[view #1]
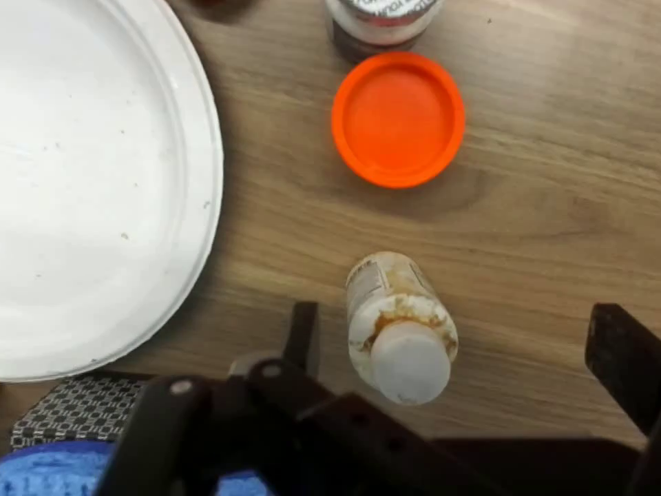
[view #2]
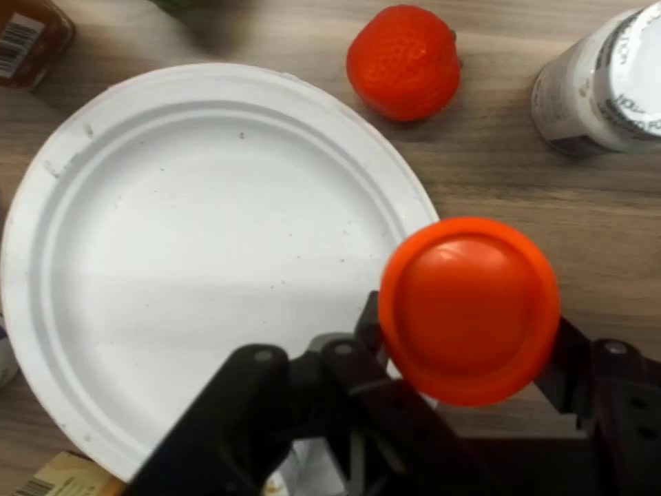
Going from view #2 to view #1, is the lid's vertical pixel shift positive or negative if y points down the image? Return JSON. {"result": "negative"}
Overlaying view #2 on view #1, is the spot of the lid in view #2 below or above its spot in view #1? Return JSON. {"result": "below"}
